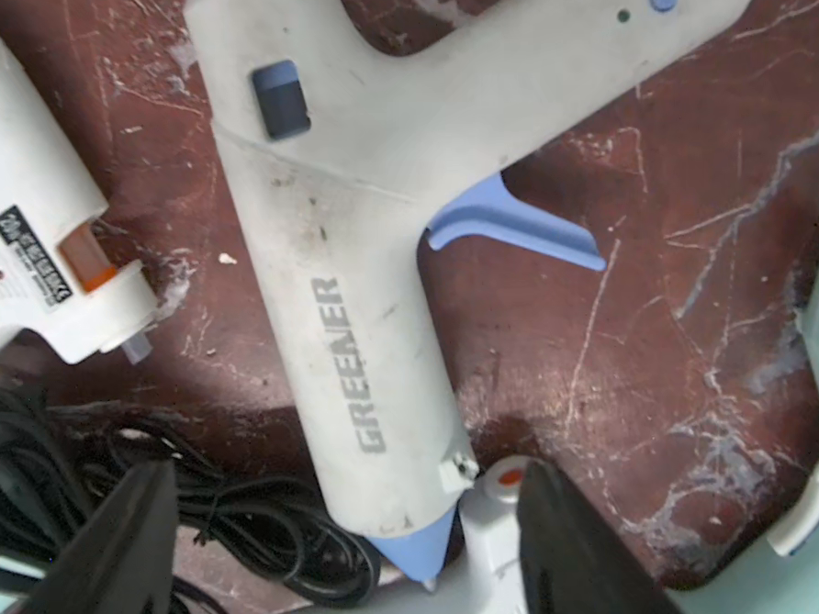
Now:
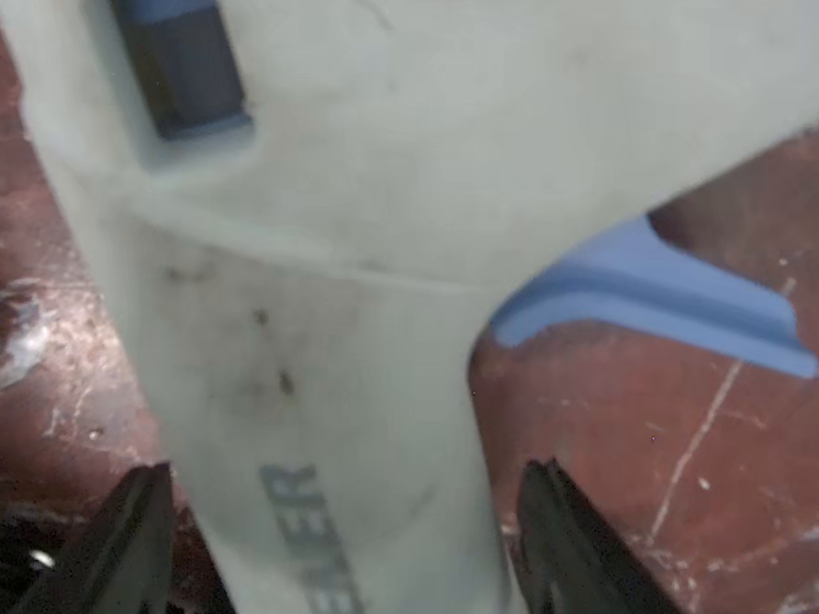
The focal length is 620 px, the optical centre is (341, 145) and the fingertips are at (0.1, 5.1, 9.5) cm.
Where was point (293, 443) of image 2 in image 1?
[326, 266]
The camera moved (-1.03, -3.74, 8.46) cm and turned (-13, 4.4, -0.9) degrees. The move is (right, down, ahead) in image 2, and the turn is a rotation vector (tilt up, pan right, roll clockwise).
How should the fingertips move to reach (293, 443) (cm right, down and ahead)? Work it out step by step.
Match in image 1: (326, 266)
Lens distortion: small
Corrected for the turn = (326, 266) rotated by (13, -4.4, 0.9) degrees = (278, 123)
Disparity in y = 123 − 443 = -320 px
Pixels from centre = 123 − 145 = -22 px
Depth = (focal length × move down − pixels from centre × move ahead) / disparity = (620 × (-3.74) − (-22) × 8.46) / (-320) = (-2318.8 − (-186.12)) / (-320) = -2132.68 / (-320) = 6.7 cm
Right of the camera ≈ -0.5 cm
Down from the camera ≈ 3.0 cm
Offset = (right, down, depth) − fingertips = (-0.5, 3.0, 6.7) − (0.1, 5.1, 9.5) = (-0.6, -2.1, -2.8) cm
If I closed now, would that point be between the fingertips? no
